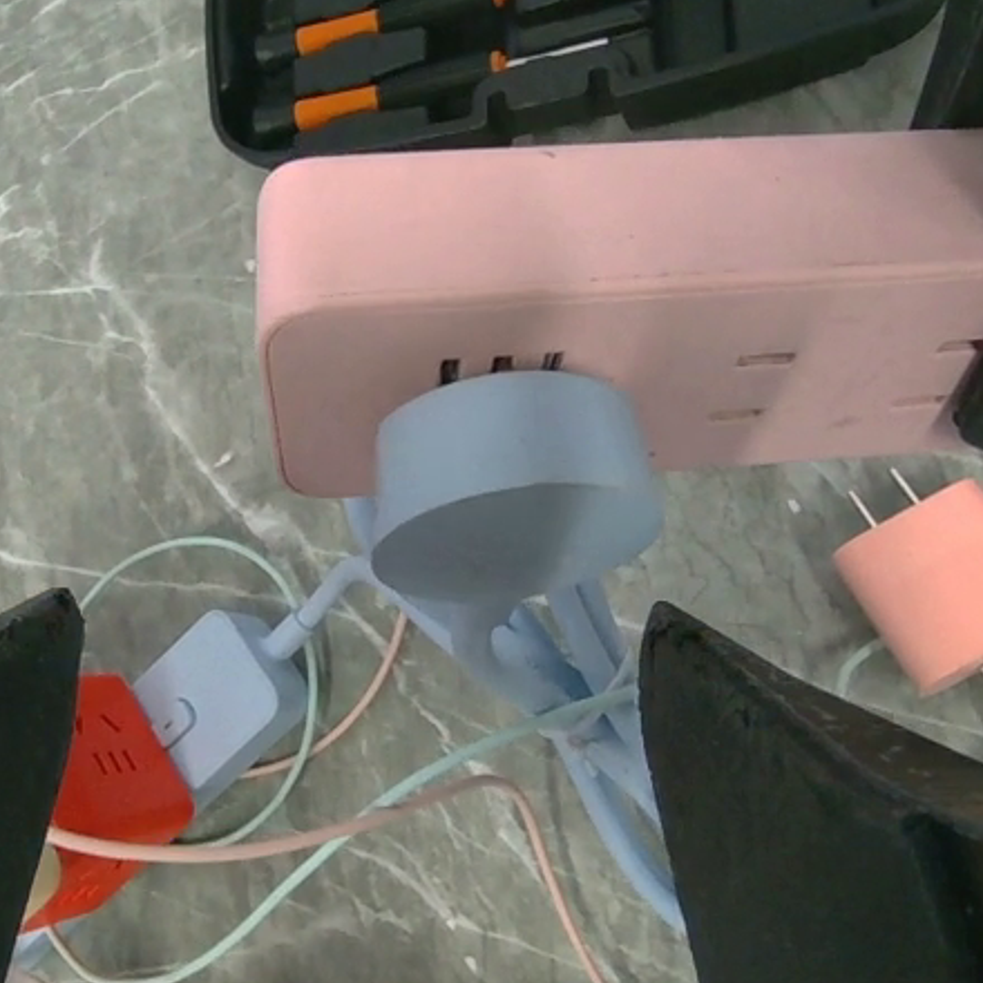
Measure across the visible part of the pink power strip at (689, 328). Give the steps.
True size ≈ 4.4 cm
Opposite edges: (679, 141), (697, 466)
Size in pixels = √((697 − 679)² + (466 − 141)²) = 325 px
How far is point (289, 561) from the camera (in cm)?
35.2
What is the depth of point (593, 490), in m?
0.108
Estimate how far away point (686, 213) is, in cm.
11.6
